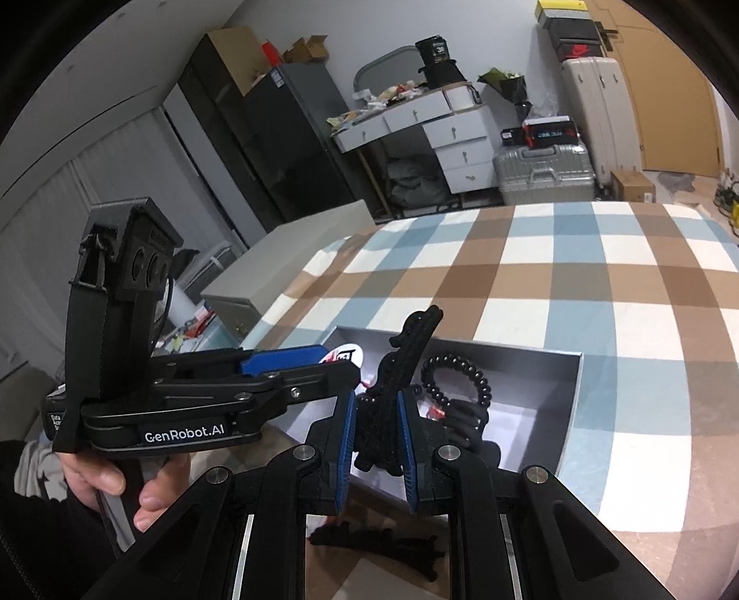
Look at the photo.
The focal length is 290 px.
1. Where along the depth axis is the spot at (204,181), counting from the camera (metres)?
Approximately 2.746 m.
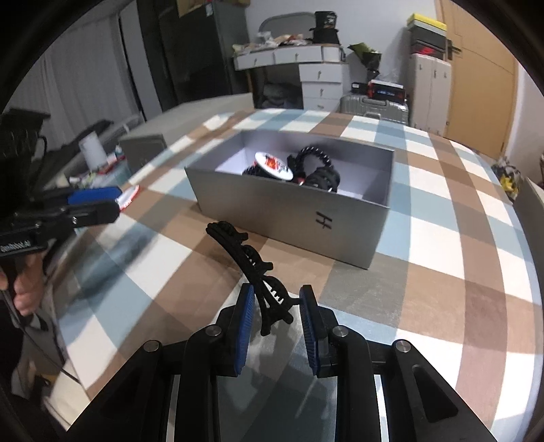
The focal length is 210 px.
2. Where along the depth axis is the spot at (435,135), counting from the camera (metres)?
Approximately 0.360 m.
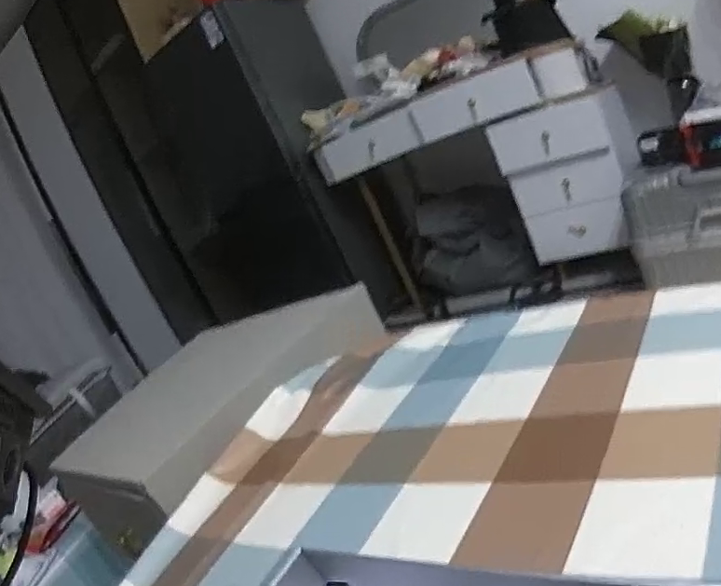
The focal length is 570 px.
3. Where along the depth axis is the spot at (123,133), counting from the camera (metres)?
Approximately 2.534 m.
